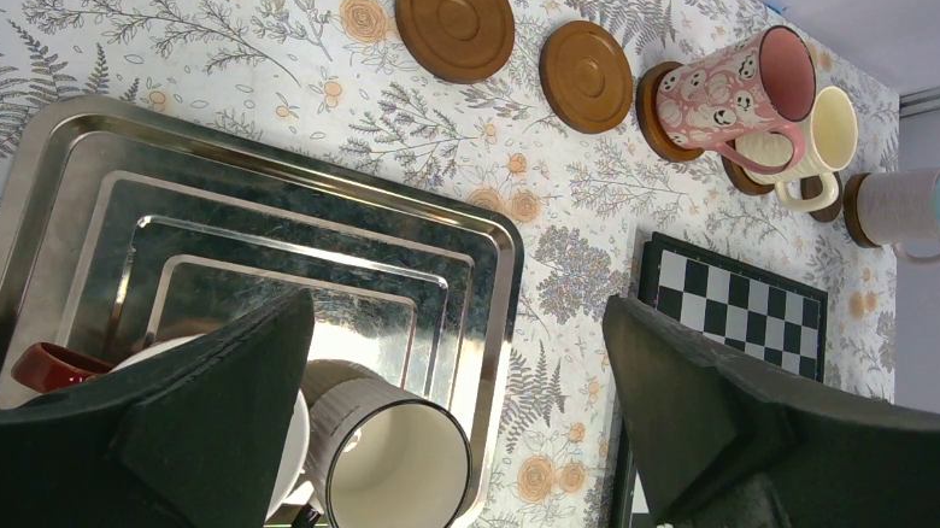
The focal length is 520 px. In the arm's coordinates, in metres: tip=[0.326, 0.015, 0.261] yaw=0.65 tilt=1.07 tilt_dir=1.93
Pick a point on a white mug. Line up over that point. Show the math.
White mug: at (387, 467)
Going straight down, the gripper lands at: (297, 308)
Error right in the image ≈ 0.055 m
Error up in the image ≈ -0.105 m
Image right, in the arm's axes = (cos(yaw), sin(yaw)) = (cos(0.65), sin(0.65)) = (0.796, 0.605)
Image up, in the arm's axes = (-sin(yaw), cos(yaw)) = (-0.605, 0.796)
Move = error right · image right + error up · image up = 0.055 · (0.796, 0.605) + (-0.105) · (-0.605, 0.796) = (0.107, -0.050) m
Goal = tip + move = (0.326, 0.015) + (0.107, -0.050) = (0.433, -0.035) m
Length of the move = √(0.107² + (-0.050)²) = 0.118 m
Lined up already (within 0.02 m)? 0.118 ≥ 0.02, so no
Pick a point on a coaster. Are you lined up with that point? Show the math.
Coaster: at (454, 15)
Going straight down, the gripper lands at: (297, 308)
Error right in the image ≈ 0.115 m
Error up in the image ≈ 0.247 m
Image right, in the arm's axes = (cos(yaw), sin(yaw)) = (cos(0.65), sin(0.65)) = (0.796, 0.605)
Image up, in the arm's axes = (-sin(yaw), cos(yaw)) = (-0.605, 0.796)
Move = error right · image right + error up · image up = 0.115 · (0.796, 0.605) + 0.247 · (-0.605, 0.796) = (-0.058, 0.266) m
Goal = tip + move = (0.326, 0.015) + (-0.058, 0.266) = (0.268, 0.281) m
Length of the move = √((-0.058)² + 0.266²) = 0.272 m
Lined up (within 0.02 m)? 0.272 ≥ 0.02, so no
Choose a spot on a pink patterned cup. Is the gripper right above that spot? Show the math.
Pink patterned cup: at (735, 94)
Going straight down, the gripper lands at: (297, 308)
Error right in the image ≈ 0.350 m
Error up in the image ≈ 0.191 m
Image right, in the arm's axes = (cos(yaw), sin(yaw)) = (cos(0.65), sin(0.65)) = (0.796, 0.605)
Image up, in the arm's axes = (-sin(yaw), cos(yaw)) = (-0.605, 0.796)
Move = error right · image right + error up · image up = 0.350 · (0.796, 0.605) + 0.191 · (-0.605, 0.796) = (0.163, 0.364) m
Goal = tip + move = (0.326, 0.015) + (0.163, 0.364) = (0.489, 0.379) m
Length of the move = √(0.163² + 0.364²) = 0.399 m
Lined up (within 0.02 m)? 0.399 ≥ 0.02, so no
